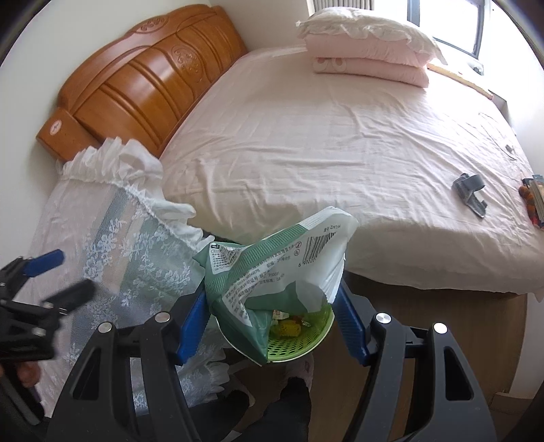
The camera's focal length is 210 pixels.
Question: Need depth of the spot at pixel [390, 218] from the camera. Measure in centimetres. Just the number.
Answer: 45.4

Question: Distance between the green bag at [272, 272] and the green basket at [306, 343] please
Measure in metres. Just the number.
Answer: 0.395

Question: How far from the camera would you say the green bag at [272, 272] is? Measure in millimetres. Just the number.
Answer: 92

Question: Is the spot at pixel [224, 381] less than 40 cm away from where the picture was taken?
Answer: No.

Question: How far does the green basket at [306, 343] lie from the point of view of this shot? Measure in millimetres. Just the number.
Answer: 398

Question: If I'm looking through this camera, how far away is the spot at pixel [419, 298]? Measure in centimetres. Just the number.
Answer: 76.0

